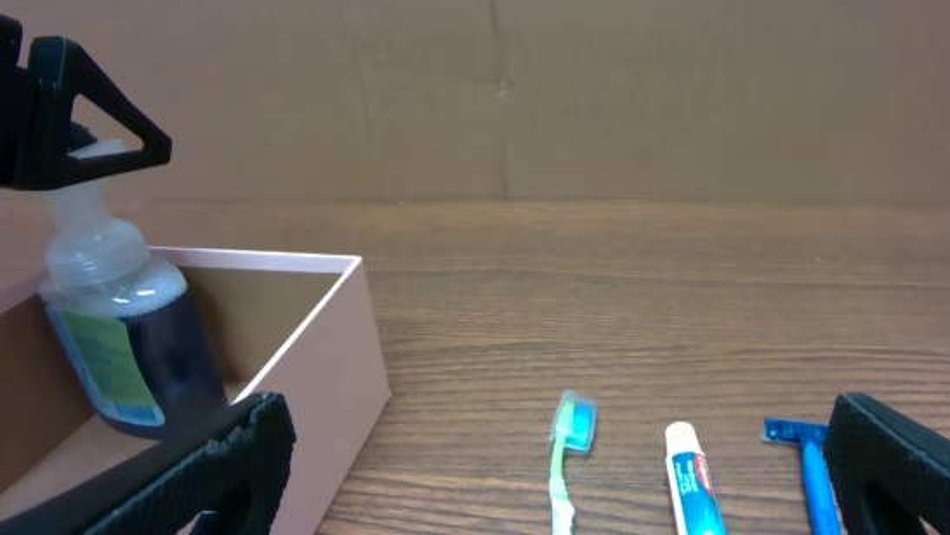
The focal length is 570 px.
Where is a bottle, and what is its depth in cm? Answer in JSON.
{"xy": [122, 306], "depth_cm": 29.4}
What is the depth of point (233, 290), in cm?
34.4
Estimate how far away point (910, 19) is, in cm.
52.9
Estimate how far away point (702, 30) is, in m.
0.549
